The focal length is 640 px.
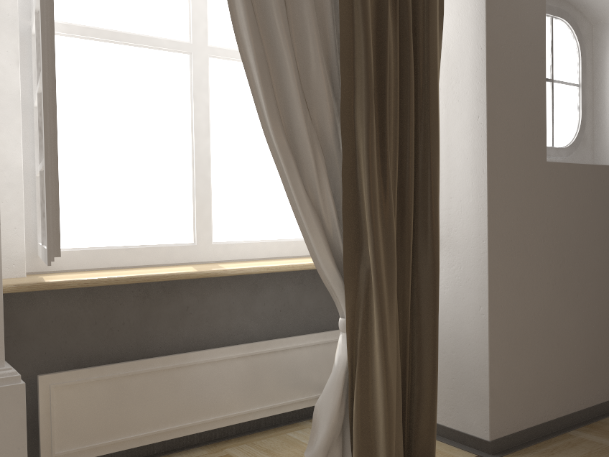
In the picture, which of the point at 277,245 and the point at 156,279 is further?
the point at 277,245

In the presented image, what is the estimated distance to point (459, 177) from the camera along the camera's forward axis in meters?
2.75

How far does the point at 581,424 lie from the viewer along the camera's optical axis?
2993 mm

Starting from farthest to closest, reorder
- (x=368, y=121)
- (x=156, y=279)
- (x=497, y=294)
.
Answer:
1. (x=497, y=294)
2. (x=156, y=279)
3. (x=368, y=121)

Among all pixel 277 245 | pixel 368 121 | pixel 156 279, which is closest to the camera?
pixel 368 121

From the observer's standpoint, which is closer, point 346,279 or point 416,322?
point 346,279

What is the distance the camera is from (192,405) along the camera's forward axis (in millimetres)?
2731

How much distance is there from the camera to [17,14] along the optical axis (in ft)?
7.99

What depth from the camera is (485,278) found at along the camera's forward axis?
265 centimetres

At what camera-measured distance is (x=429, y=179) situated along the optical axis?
8.30 feet

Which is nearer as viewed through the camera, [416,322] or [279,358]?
[416,322]

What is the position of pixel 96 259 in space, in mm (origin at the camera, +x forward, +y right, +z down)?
(2717, -880, 133)

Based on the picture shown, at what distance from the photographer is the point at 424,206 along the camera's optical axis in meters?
2.55

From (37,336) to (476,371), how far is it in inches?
70.4

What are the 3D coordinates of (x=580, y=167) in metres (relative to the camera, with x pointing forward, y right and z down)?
(3.01, 1.32, -0.29)

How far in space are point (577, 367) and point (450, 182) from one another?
111 centimetres

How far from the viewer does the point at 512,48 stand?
8.89 ft

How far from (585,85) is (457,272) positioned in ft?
4.76

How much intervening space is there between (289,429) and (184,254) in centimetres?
97

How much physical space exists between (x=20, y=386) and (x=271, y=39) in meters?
1.43

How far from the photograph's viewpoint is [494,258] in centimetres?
265

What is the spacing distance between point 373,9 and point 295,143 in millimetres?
608

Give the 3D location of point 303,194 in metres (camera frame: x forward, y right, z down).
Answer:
(2.31, 0.00, -0.12)
